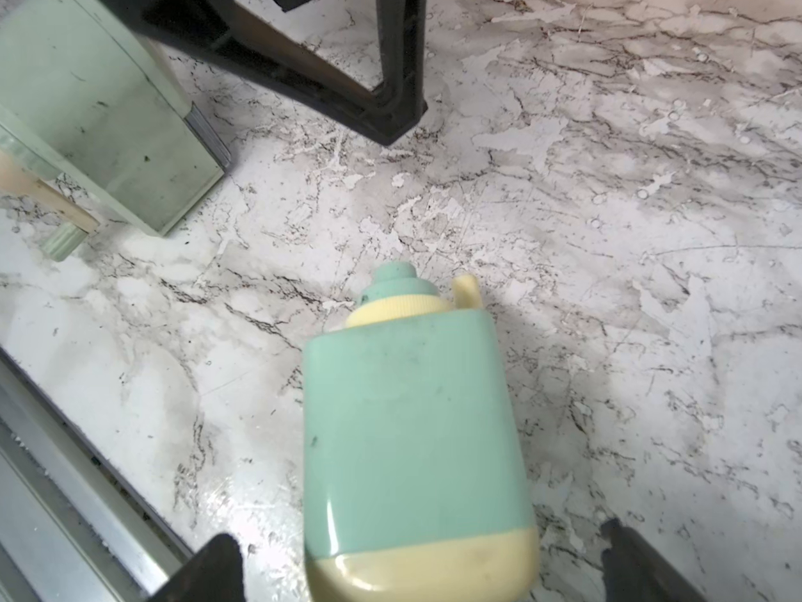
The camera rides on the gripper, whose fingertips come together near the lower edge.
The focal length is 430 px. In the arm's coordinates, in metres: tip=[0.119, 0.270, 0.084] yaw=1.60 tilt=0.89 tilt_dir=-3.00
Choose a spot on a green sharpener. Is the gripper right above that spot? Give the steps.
Green sharpener: pixel (413, 449)
Spot straight below the gripper: (423, 561)
Error right in the image ≈ -0.002 m
Error up in the image ≈ 0.022 m
Image right, in the arm's axes = (cos(yaw), sin(yaw)) = (cos(1.60), sin(1.60)) = (-0.029, 1.000)
Image up, in the arm's axes = (-sin(yaw), cos(yaw)) = (-1.000, -0.029)
Move = error right * image right + error up * image up = -0.002 * (-0.029, 1.000) + 0.022 * (-1.000, -0.029) = (-0.022, -0.003) m
Goal = tip + move = (0.119, 0.270) + (-0.022, -0.003) = (0.097, 0.267) m
Length of the move = sqrt((-0.022)^2 + (-0.003)^2) = 0.022 m
Lined up (within 0.02 m)? 0.022 >= 0.02, so no
